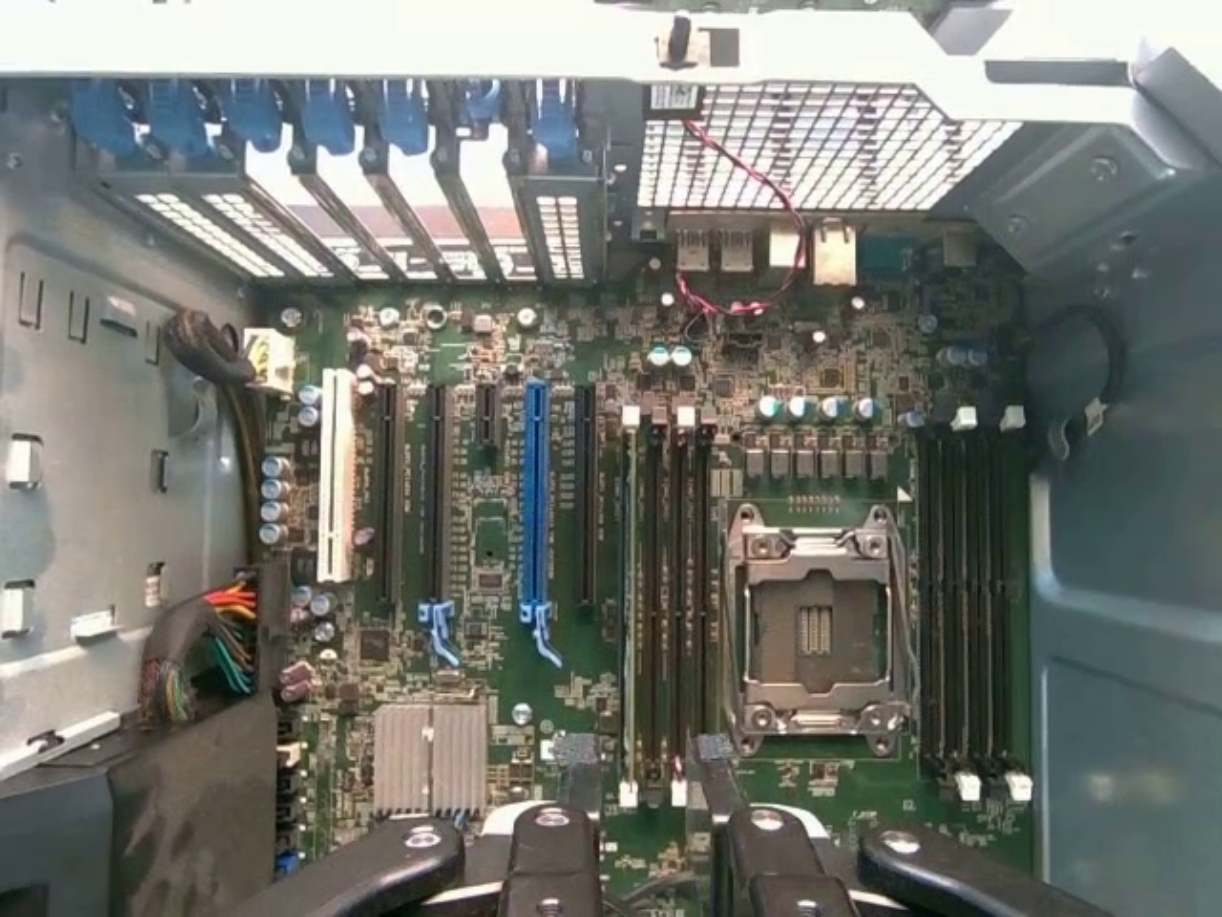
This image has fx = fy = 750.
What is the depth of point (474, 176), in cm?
21.7
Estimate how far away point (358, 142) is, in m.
0.211
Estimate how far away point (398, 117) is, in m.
0.200
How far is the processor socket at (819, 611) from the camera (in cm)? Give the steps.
Real span ≈ 8.4 cm
Edge pixels: (819, 528), (819, 734)
Span in pixels = 734 - 528 = 206 px
Distance = focal length × real span / span in pixels = 750 × 8.4 / 206 = 30.6 cm
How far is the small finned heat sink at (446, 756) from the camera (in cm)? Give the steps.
Real span ≈ 4.5 cm
Edge pixels: (375, 756), (487, 756)
Span in pixels = 487 - 375 = 112 px
Distance = focal length × real span / span in pixels = 750 × 4.5 / 112 = 30.1 cm
